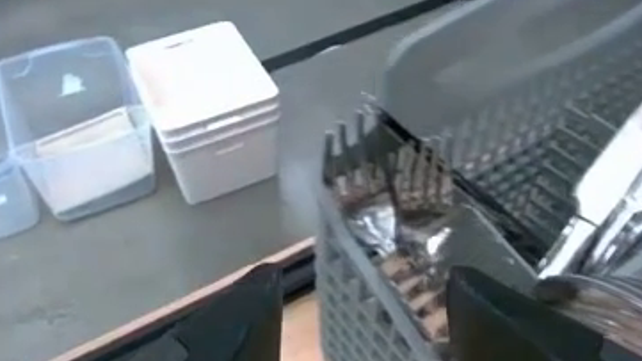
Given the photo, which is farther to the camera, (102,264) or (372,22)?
(372,22)

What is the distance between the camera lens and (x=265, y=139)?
1441 millimetres

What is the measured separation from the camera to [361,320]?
23.5cm

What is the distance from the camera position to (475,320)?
0.086m

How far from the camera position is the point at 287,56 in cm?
192.8

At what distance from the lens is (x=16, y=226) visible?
1409 mm

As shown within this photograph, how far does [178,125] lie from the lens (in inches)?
51.82

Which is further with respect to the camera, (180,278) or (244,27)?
(244,27)

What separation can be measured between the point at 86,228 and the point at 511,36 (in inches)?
54.49

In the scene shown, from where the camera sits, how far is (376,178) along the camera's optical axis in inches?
8.63

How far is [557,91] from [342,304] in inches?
6.12

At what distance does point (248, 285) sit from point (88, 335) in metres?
1.290

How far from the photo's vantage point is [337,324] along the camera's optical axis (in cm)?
26.8

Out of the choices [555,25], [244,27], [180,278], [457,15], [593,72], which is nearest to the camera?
[457,15]

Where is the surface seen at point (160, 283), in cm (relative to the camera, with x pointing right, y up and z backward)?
(-37.5, -24.2, -132.6)

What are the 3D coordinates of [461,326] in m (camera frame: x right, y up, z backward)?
(0.022, -0.023, -0.092)

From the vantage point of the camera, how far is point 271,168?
151.8 centimetres

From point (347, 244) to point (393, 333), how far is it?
0.120 feet

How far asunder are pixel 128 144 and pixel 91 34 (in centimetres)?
79.6

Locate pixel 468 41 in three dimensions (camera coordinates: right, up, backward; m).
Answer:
(0.056, 0.053, -0.224)

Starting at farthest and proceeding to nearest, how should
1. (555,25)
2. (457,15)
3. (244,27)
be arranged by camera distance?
(244,27), (555,25), (457,15)

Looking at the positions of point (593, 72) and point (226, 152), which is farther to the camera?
point (226, 152)

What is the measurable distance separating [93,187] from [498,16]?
4.559 feet
